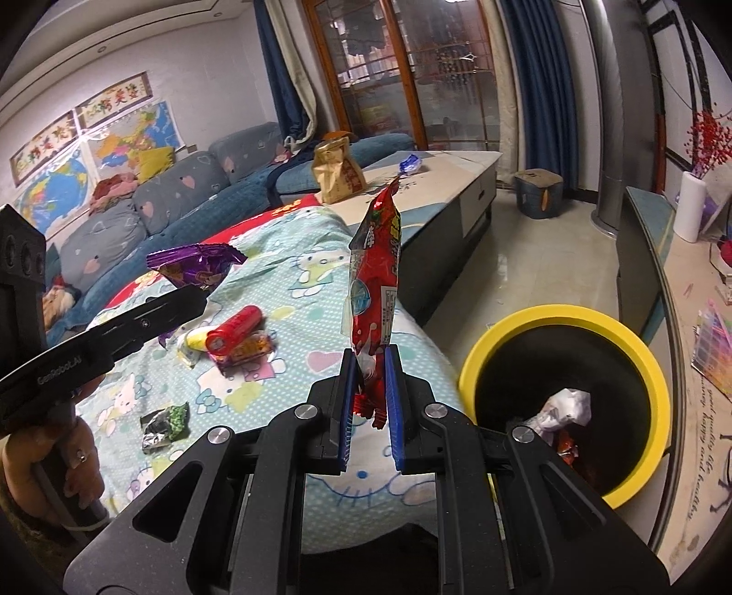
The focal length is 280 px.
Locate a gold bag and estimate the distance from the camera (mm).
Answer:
(336,171), 1024 mm

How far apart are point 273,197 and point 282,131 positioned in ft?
2.920

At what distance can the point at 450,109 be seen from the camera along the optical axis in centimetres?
192.3

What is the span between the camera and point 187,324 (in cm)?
38.0

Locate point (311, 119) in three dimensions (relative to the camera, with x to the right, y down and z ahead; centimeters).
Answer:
(-50.9, -161.9, 226.3)

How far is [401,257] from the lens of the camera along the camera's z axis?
72.3cm

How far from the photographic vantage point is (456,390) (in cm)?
23.5

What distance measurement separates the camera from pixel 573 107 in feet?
3.576

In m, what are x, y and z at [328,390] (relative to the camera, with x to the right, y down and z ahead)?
(-0.013, 0.034, 0.093)

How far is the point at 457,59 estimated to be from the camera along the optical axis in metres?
1.580

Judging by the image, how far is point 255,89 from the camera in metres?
2.620

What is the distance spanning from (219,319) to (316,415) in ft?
1.214

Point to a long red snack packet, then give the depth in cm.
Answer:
(375,284), 12.2 cm

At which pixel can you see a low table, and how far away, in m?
[457, 182], 0.998 m

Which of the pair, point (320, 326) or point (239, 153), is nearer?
point (320, 326)

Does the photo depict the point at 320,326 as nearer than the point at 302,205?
Yes

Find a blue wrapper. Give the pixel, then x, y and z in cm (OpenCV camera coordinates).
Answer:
(409, 163), at (20.1, -58.9, 119.1)

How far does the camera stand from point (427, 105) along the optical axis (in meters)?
2.009

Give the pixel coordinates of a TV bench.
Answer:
[686,320]

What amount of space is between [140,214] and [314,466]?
9.065 ft

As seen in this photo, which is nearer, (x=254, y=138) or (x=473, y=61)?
(x=473, y=61)

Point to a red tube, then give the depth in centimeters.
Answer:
(233, 327), 27.9 centimeters

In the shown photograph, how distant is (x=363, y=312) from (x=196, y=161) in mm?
2963
